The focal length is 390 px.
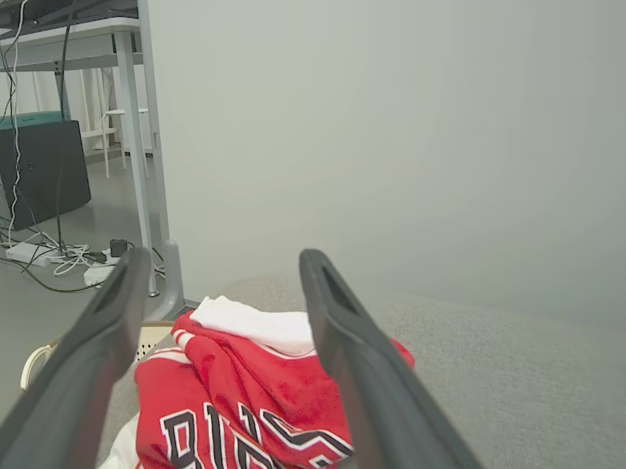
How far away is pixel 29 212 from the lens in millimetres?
1606

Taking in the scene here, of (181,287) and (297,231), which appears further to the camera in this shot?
(181,287)

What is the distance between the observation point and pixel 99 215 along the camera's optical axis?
1802mm

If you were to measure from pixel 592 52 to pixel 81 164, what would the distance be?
6.871 ft

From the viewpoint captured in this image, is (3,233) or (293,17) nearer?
(293,17)

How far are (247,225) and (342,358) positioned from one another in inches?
31.28

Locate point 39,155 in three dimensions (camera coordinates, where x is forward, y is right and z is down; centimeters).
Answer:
(164.6, -128.9, -38.0)

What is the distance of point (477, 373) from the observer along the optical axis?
0.353 metres

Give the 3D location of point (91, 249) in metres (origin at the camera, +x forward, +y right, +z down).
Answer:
(1.424, -0.874, 0.063)

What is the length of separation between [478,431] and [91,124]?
362.5 centimetres

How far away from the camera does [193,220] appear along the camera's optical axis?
2.953 feet

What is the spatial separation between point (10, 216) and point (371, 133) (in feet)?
5.523

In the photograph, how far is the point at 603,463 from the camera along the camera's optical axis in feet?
0.899

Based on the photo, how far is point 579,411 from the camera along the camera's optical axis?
1.038 feet

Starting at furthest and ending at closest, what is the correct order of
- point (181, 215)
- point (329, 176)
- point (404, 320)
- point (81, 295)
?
point (81, 295) → point (181, 215) → point (329, 176) → point (404, 320)

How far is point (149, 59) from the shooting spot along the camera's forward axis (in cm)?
78.1

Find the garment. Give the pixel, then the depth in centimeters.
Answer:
(237, 421), 24.0 centimeters

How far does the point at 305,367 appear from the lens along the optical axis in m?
0.288
